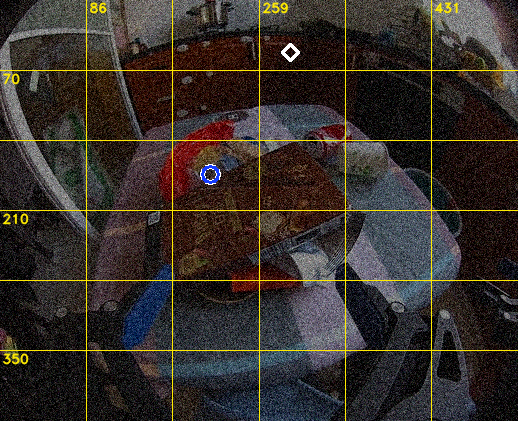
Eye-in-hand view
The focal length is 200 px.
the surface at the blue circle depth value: 27 cm
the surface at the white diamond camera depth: 102 cm
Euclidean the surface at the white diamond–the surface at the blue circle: 131 cm
